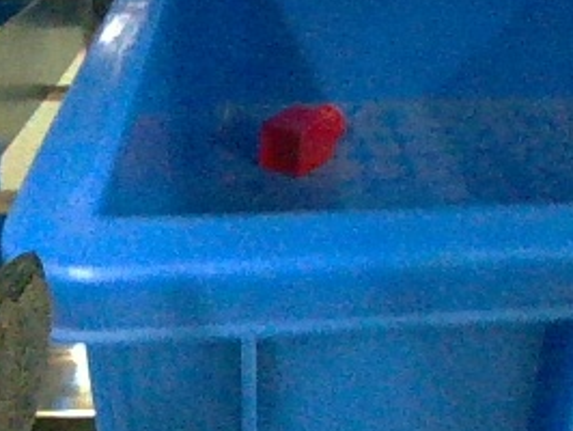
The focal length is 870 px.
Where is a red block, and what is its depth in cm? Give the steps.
Pixel: (300, 136)
Edge pixels: (259, 141), (341, 141)
Size in pixels = 341 - 259 = 82 px
Real size ≈ 5.5 cm
Distance = focal length * real size / size in pixels = 870 * 5.5 / 82 = 58.4 cm
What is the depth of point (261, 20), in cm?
62.1
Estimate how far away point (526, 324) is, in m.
0.17
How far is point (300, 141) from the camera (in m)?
0.54
